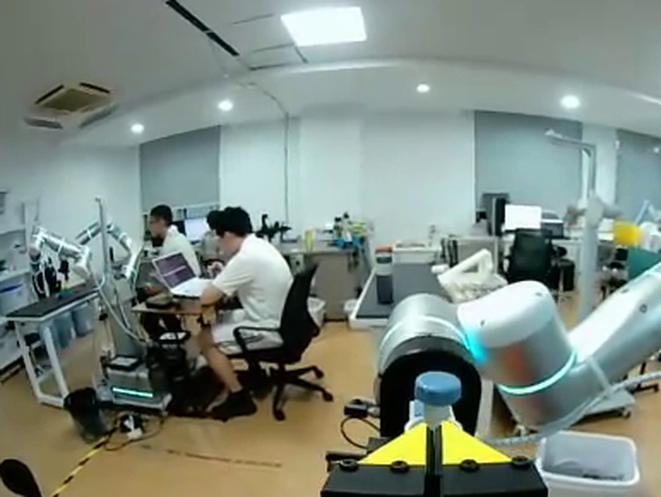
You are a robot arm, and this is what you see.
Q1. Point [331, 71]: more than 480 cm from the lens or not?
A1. nope

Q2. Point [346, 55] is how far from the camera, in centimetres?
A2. about 317.2 cm

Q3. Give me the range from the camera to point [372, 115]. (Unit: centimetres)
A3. about 478.9 cm

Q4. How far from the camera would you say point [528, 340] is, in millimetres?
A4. about 314 mm

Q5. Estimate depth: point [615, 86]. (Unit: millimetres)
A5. about 2727 mm

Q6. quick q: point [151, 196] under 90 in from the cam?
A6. nope

